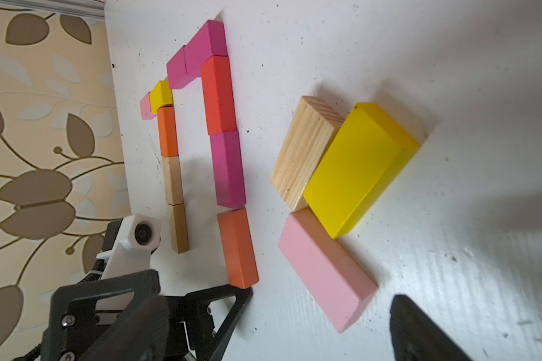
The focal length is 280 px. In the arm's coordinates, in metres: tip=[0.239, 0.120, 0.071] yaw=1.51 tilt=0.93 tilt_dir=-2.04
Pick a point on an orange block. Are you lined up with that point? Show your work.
Orange block: pixel (236, 249)
Where the gripper would land if lowered vertically: (381, 254)
Offset right in the image ≈ -0.119 m
Offset up in the image ≈ -0.038 m
Image right, in the arm's axes = (cos(yaw), sin(yaw)) = (cos(1.51), sin(1.51)) = (0.061, 0.998)
Image up, in the arm's axes = (-sin(yaw), cos(yaw)) = (-0.998, 0.061)
Move = offset right × image right + offset up × image up = -0.119 × (0.061, 0.998) + (-0.038) × (-0.998, 0.061) = (0.031, -0.121) m
Target = tip + move = (0.239, 0.120) + (0.031, -0.121) = (0.270, -0.001) m
Length of the move = √(0.031² + (-0.121)²) = 0.125 m
Lined up (within 0.02 m)? 0.125 ≥ 0.02, so no
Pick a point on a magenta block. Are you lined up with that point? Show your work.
Magenta block: pixel (228, 169)
Where the gripper would land if lowered vertically: (381, 254)
Offset right in the image ≈ -0.128 m
Offset up in the image ≈ 0.023 m
Image right, in the arm's axes = (cos(yaw), sin(yaw)) = (cos(1.51), sin(1.51)) = (0.061, 0.998)
Image up, in the arm's axes = (-sin(yaw), cos(yaw)) = (-0.998, 0.061)
Move = offset right × image right + offset up × image up = -0.128 × (0.061, 0.998) + 0.023 × (-0.998, 0.061) = (-0.031, -0.126) m
Target = tip + move = (0.239, 0.120) + (-0.031, -0.126) = (0.208, -0.006) m
Length of the move = √((-0.031)² + (-0.126)²) = 0.130 m
Lined up (within 0.02 m)? 0.130 ≥ 0.02, so no
